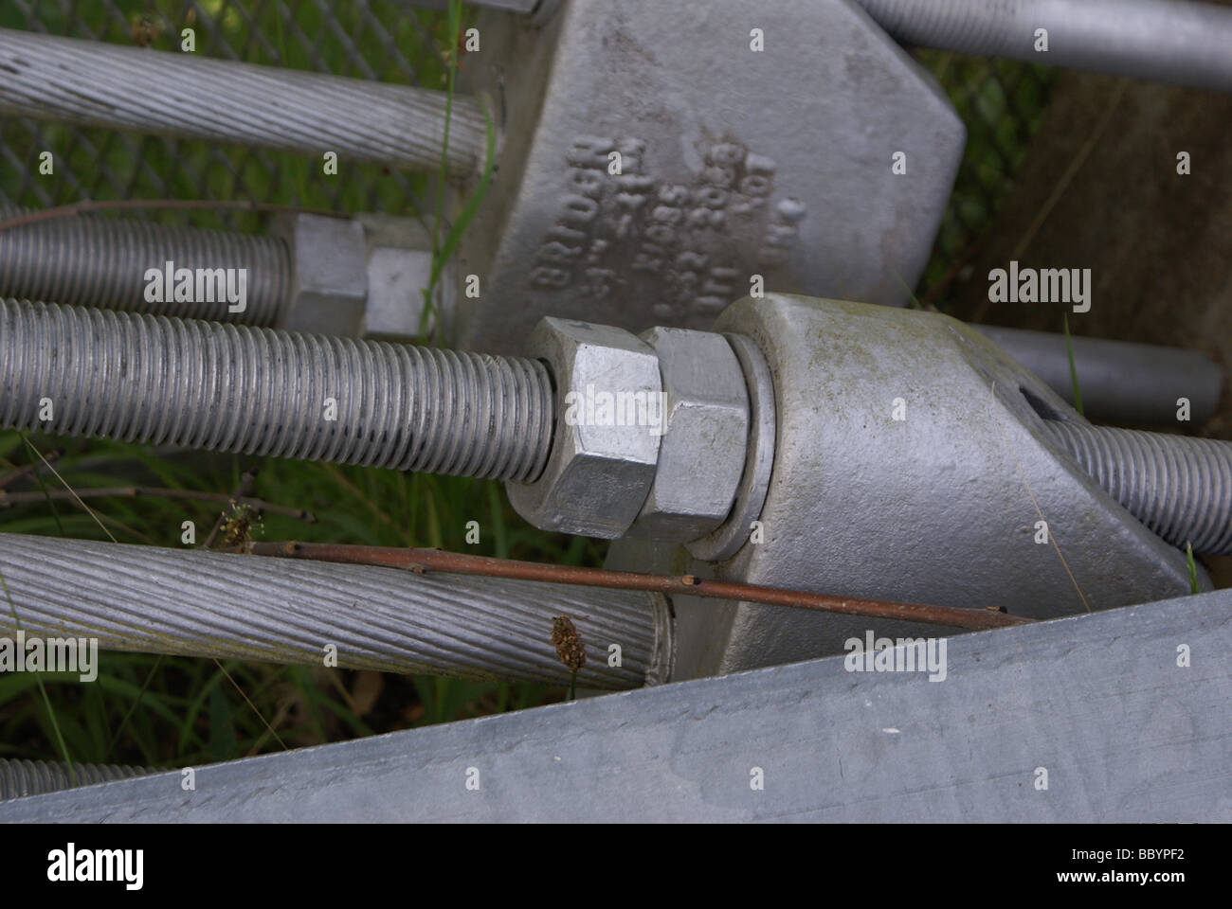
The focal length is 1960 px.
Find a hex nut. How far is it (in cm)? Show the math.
Position in the image: (594, 431)
Endpoints: (587, 535), (602, 326)
Size in pixels = sqrt((602 - 587)**2 + (535 - 326)**2) = 210 px
True size ~ 8.8 cm
Depth = focal length * true size / size in pixels = 1960 * 8.8 / 210 = 82.1 cm
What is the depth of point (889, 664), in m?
0.732
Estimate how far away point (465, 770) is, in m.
0.699
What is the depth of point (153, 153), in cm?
119.6
